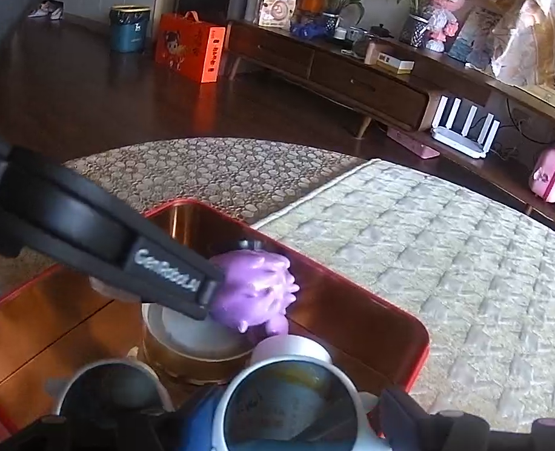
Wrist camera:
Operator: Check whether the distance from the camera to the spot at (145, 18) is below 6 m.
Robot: yes
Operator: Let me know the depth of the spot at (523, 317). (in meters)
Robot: about 0.35 m
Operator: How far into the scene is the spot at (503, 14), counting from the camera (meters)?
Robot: about 1.53 m
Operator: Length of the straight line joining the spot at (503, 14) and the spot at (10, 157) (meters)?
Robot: about 1.93 m
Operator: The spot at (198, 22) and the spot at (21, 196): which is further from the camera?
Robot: the spot at (198, 22)
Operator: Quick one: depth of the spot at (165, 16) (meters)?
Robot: about 2.30 m
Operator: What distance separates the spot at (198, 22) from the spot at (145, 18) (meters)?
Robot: about 0.64 m
